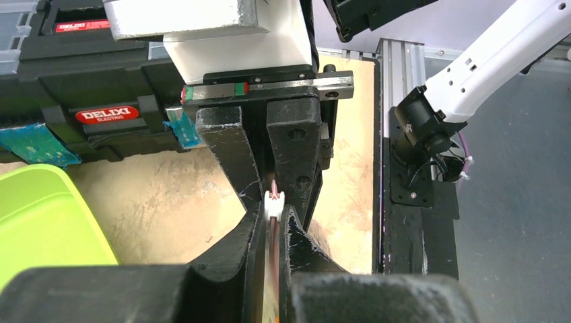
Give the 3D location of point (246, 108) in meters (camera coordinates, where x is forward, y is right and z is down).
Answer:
(0.124, -0.018, -0.023)

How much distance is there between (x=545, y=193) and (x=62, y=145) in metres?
0.772

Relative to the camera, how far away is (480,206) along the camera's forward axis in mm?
482

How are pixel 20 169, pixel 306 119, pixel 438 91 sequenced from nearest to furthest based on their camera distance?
pixel 306 119
pixel 438 91
pixel 20 169

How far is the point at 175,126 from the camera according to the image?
0.408 m

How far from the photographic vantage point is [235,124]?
0.119 meters

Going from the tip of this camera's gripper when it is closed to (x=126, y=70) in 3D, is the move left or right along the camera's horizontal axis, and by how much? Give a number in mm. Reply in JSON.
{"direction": "left", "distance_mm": 188}

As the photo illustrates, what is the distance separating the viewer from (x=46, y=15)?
0.387 metres

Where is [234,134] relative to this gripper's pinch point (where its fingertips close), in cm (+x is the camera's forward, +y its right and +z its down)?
(-2.5, -1.6, -3.7)

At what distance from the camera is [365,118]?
57.0cm

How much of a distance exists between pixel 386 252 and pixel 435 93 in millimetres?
244

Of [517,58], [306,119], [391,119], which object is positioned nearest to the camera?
[306,119]

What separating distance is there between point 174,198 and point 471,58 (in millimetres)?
472

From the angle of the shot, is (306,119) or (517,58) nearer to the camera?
(306,119)

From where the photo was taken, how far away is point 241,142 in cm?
12.7

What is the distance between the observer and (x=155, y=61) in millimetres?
351

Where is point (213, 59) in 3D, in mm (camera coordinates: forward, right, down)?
(122, -32, -43)

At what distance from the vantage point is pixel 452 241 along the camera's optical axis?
45.5 cm

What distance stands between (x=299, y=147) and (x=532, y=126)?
0.637 m

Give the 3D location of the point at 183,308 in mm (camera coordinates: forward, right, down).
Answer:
(32, -12, 16)

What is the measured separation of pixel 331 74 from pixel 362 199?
393 millimetres

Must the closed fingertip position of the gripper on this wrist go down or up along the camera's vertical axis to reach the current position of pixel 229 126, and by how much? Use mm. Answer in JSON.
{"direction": "up", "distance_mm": 39}

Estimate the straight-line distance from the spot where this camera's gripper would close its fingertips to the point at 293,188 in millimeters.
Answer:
15

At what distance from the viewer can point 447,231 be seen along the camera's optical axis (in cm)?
46.2

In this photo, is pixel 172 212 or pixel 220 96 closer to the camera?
pixel 220 96

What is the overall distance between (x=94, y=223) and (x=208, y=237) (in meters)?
0.156
